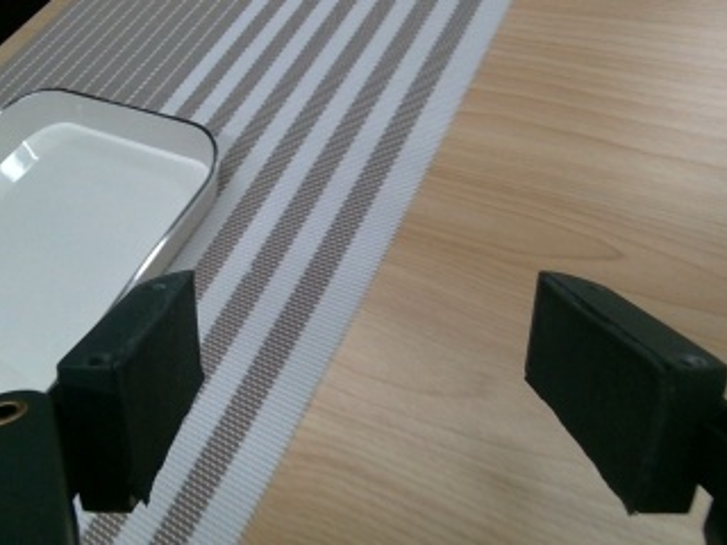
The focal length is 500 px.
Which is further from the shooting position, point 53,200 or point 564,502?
point 53,200

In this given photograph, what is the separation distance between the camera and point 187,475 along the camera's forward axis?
0.157 metres

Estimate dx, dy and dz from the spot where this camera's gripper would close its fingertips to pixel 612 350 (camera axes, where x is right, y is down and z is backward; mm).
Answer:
(39, 6, 33)

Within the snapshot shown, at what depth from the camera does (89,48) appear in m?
0.299

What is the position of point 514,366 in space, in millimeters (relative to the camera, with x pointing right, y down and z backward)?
(48, 30, -161)

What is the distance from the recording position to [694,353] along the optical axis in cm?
7.2

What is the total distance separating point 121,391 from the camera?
0.196 ft

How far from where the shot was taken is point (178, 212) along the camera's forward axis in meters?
0.215

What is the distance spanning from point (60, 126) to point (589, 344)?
286 mm

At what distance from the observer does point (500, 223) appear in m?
0.189

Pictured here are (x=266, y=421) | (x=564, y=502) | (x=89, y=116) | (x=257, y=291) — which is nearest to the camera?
(x=564, y=502)

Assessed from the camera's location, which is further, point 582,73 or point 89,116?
point 89,116

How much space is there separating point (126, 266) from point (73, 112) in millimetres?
114

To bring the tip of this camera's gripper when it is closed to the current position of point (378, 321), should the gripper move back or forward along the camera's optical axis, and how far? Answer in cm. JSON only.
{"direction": "forward", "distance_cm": 6.3}

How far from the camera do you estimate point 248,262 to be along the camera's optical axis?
0.196 meters

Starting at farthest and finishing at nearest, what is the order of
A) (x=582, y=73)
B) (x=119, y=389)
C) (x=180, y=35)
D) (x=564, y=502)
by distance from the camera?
1. (x=180, y=35)
2. (x=582, y=73)
3. (x=564, y=502)
4. (x=119, y=389)

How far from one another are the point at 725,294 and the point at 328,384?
0.425 feet

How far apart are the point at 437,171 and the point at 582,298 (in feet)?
0.415

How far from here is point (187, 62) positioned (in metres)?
0.274

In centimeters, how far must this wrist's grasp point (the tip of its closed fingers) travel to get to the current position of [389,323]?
6.4

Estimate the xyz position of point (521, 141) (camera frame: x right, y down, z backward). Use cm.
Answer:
(6.4, -5.4, -20.8)

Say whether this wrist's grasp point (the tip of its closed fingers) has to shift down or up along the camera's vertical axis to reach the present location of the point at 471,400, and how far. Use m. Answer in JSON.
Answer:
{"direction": "down", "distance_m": 0.034}

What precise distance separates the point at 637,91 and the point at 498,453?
0.529 ft

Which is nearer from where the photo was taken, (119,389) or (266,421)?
(119,389)

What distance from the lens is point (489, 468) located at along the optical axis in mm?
147

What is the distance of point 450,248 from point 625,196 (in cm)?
6.6

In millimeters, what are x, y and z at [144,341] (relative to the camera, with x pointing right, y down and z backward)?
(-31, 10, -67)
